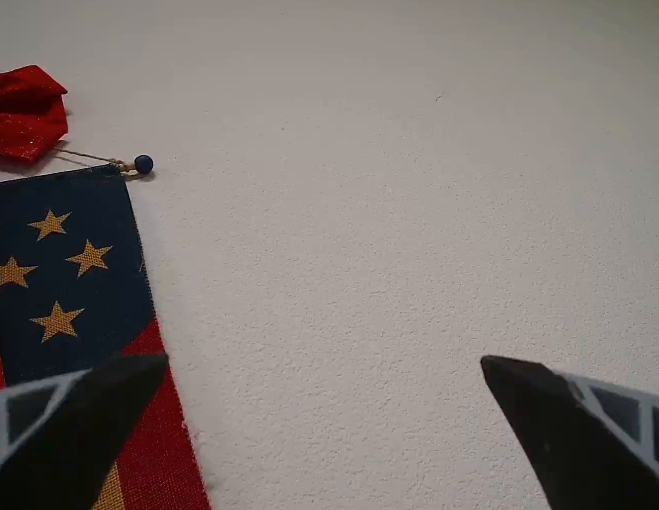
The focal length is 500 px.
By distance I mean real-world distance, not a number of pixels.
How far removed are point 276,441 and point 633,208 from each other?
0.508 m

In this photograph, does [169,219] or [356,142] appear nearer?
[169,219]

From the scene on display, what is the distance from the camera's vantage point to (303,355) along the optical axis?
1.182ft

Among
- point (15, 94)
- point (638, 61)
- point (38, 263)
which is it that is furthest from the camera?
point (638, 61)

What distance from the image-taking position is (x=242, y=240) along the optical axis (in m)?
0.438

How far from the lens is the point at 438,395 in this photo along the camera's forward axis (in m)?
0.351

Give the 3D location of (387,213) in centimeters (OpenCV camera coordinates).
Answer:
(5.9, -4.1, 49.5)

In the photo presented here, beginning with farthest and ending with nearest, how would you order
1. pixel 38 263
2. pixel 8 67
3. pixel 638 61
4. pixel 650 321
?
pixel 638 61, pixel 8 67, pixel 650 321, pixel 38 263

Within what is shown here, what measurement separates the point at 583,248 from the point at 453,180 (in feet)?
0.512

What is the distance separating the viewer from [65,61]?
64.7 centimetres

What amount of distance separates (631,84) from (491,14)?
0.368m

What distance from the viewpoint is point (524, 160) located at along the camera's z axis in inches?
24.13

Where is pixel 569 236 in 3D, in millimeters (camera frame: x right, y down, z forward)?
(254, -18, 510)

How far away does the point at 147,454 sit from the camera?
0.925 ft

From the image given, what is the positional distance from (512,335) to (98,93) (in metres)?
0.554

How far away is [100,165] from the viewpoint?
0.486 m

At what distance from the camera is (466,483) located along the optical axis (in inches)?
12.09

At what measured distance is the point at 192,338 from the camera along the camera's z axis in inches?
14.06

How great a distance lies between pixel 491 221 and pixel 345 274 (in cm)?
18.4

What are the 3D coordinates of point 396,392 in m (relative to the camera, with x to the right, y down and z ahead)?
(0.048, 0.098, 0.349)

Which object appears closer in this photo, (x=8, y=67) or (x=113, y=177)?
(x=113, y=177)

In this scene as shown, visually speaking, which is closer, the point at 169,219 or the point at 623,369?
the point at 623,369

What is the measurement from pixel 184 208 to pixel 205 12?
0.560 m
